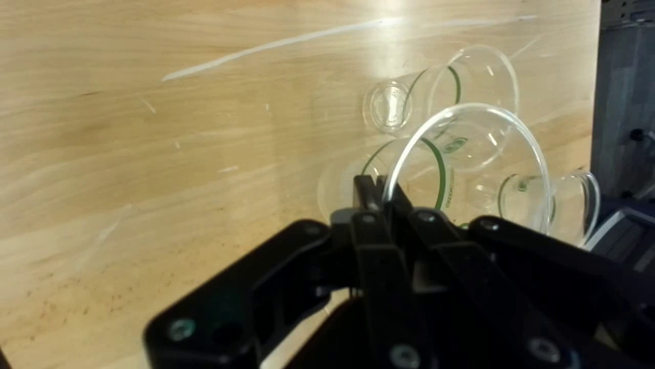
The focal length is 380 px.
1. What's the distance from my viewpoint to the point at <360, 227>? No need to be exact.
It's about 12cm away.
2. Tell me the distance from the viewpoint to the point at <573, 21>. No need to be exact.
43cm, roughly.
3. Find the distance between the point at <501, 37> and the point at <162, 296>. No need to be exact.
About 41cm, straight-line.
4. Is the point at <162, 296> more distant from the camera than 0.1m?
Yes
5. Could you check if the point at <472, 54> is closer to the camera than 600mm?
Yes
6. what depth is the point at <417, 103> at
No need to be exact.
Approximately 37cm.
